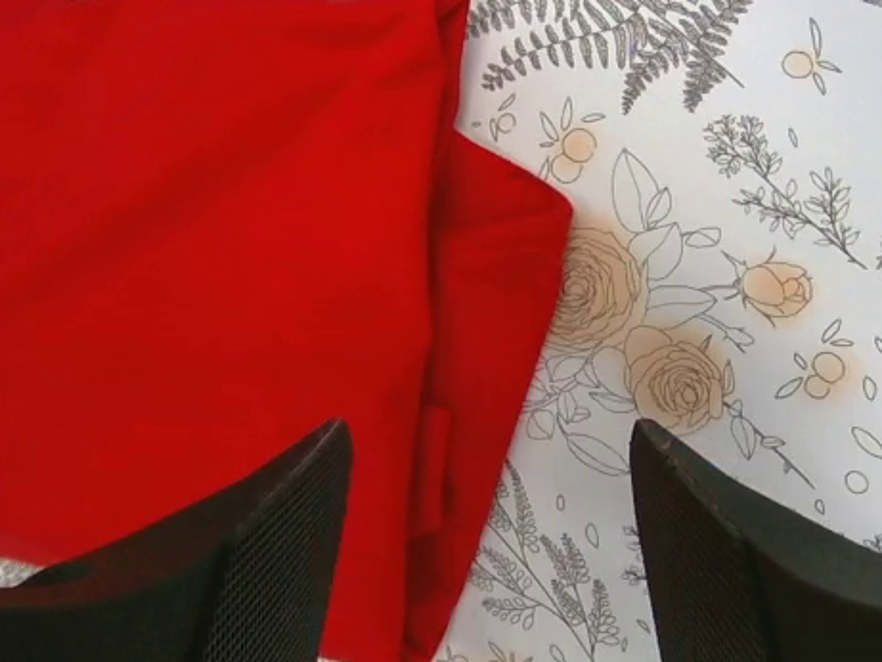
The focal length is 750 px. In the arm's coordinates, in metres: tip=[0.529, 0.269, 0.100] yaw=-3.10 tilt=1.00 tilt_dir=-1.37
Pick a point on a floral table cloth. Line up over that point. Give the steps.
Floral table cloth: pixel (812, 96)
Spot straight below the gripper: (555, 430)
Error right in the image ≈ 0.076 m
Error up in the image ≈ 0.096 m
Image right, in the arm's axes = (cos(yaw), sin(yaw)) = (cos(-3.10), sin(-3.10)) = (-0.999, -0.042)
Image up, in the arm's axes = (-sin(yaw), cos(yaw)) = (0.042, -0.999)
Move = error right × image right + error up × image up = 0.076 × (-0.999, -0.042) + 0.096 × (0.042, -0.999) = (-0.072, -0.099) m
New position = tip + move = (0.529, 0.269) + (-0.072, -0.099) = (0.457, 0.170) m
Length of the move = √((-0.072)² + (-0.099)²) = 0.122 m
Lined up before the move (within 0.02 m)? 0.122 ≥ 0.02, so no
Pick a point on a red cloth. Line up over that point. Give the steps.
Red cloth: pixel (196, 226)
Spot straight below the gripper: (555, 430)
Error right in the image ≈ -0.108 m
Error up in the image ≈ 0.063 m
Image right, in the arm's axes = (cos(yaw), sin(yaw)) = (cos(-3.10), sin(-3.10)) = (-0.999, -0.042)
Image up, in the arm's axes = (-sin(yaw), cos(yaw)) = (0.042, -0.999)
Move = error right × image right + error up × image up = -0.108 × (-0.999, -0.042) + 0.063 × (0.042, -0.999) = (0.111, -0.058) m
New position = tip + move = (0.529, 0.269) + (0.111, -0.058) = (0.640, 0.211) m
Length of the move = √(0.111² + (-0.058)²) = 0.125 m
Lined up before the move (within 0.02 m)? 0.125 ≥ 0.02, so no
